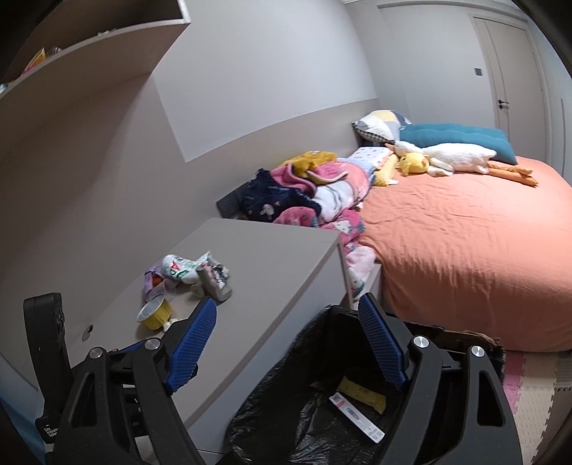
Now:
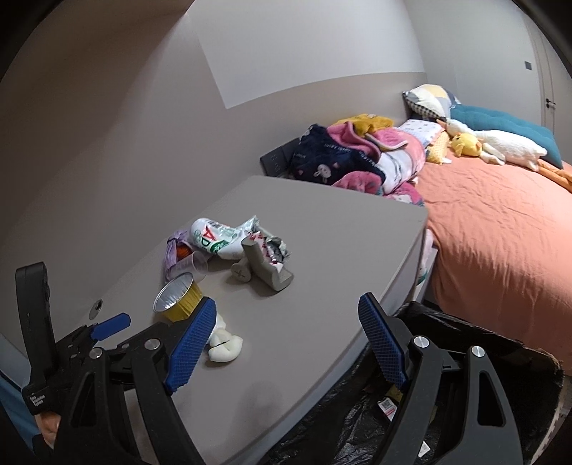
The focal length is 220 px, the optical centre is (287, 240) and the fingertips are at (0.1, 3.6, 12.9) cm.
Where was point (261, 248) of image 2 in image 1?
[209, 272]
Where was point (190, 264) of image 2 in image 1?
[162, 288]
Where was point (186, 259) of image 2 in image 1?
[159, 285]
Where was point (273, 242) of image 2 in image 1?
[218, 268]
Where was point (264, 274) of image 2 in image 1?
[211, 290]
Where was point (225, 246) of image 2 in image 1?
[186, 273]
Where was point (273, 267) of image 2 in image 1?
[216, 284]
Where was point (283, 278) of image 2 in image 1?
[224, 292]
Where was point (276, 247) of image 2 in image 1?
[220, 271]
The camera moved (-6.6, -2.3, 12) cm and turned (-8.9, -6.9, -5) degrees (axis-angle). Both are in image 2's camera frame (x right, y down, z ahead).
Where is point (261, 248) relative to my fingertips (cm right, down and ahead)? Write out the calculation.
In image 1: (209, 272)
Lens distortion: too large to triangulate
Estimated depth ≈ 28.3 cm
Right of the camera = (x - centre x) · depth / focal length = (261 - 287) · 28.3 / 220 = -3.3 cm
Down from the camera = (y - centre y) · depth / focal length = (248 - 240) · 28.3 / 220 = 1.0 cm
From the fingertips = (right, down, depth) - fingertips = (-3.3, 1.0, 28.3) - (0.1, 3.6, 12.9) = (-3.4, -2.6, 15.4) cm
Would closing now pinch that exact spot? no
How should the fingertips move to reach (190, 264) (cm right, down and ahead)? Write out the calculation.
In image 1: (162, 288)
Lens distortion: too large to triangulate
Estimated depth ≈ 33.0 cm
Right of the camera ≈ -15.8 cm
Down from the camera ≈ 3.8 cm
From the fingertips = (right, down, depth) - fingertips = (-15.8, 3.8, 33.0) - (0.1, 3.6, 12.9) = (-15.9, 0.2, 20.1) cm
Would closing now pinch that exact spot? no
